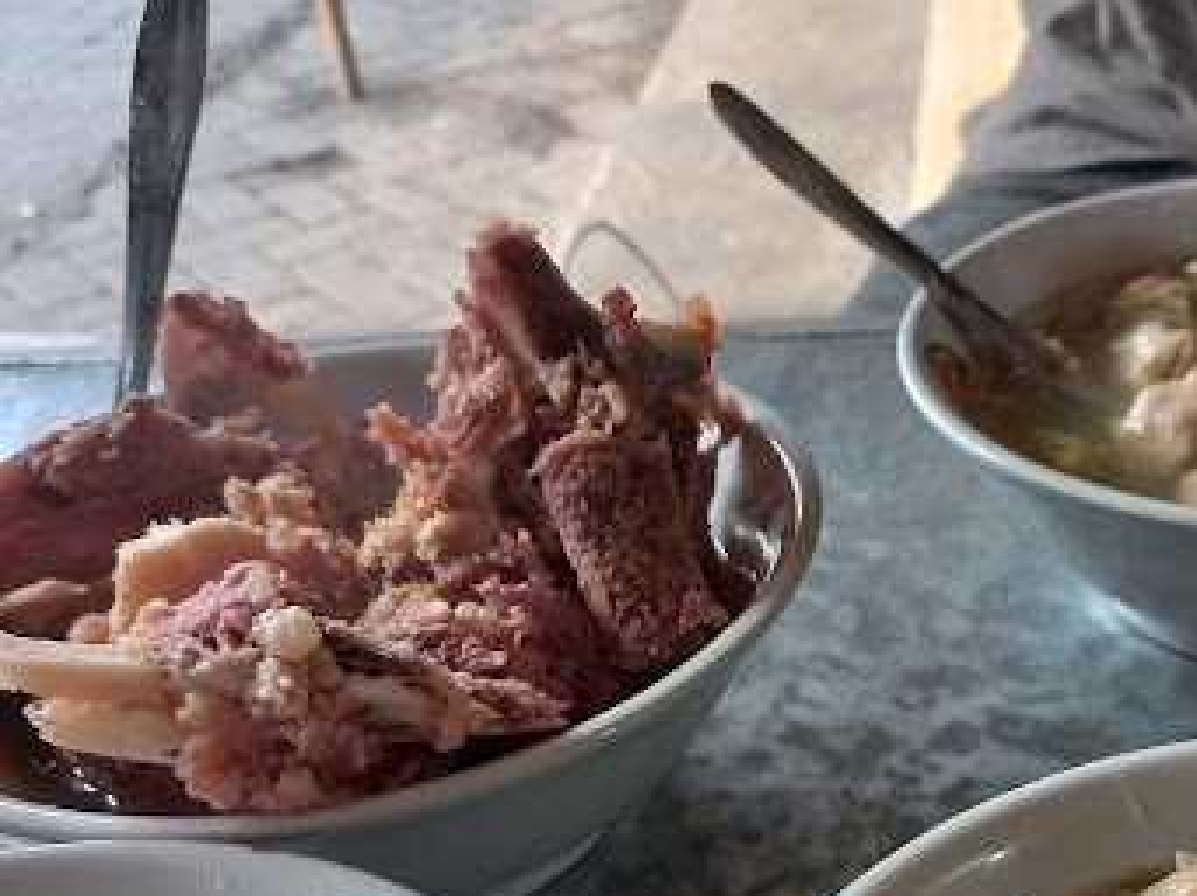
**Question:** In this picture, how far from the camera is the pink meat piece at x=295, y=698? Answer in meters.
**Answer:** 0.443 metres.

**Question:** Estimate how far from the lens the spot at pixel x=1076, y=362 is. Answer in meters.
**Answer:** 0.627 metres.

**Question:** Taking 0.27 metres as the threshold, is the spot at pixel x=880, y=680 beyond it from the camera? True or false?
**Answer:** True.

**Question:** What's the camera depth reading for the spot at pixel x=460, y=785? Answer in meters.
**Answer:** 0.447 metres.

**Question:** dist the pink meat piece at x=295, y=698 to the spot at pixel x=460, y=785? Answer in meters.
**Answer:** 0.030 metres.

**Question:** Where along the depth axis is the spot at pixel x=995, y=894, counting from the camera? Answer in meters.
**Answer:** 0.442 metres.

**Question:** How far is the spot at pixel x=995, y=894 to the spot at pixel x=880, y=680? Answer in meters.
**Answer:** 0.135 metres.

